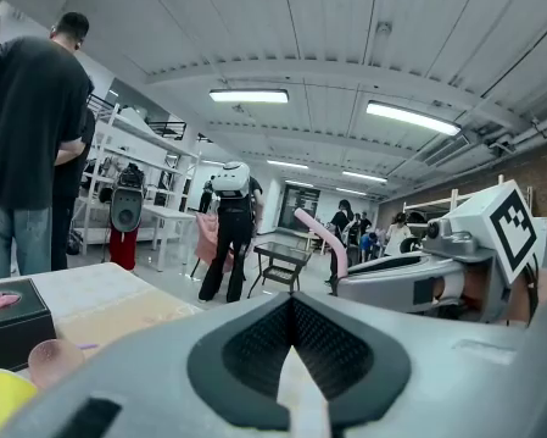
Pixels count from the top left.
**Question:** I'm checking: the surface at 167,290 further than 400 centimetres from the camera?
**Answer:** Nope

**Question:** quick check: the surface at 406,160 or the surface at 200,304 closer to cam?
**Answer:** The surface at 200,304

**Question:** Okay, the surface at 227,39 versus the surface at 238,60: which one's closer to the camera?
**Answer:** The surface at 227,39

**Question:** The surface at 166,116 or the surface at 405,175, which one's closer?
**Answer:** The surface at 405,175

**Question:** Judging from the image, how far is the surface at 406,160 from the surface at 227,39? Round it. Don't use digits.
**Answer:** Four hundred fourteen centimetres

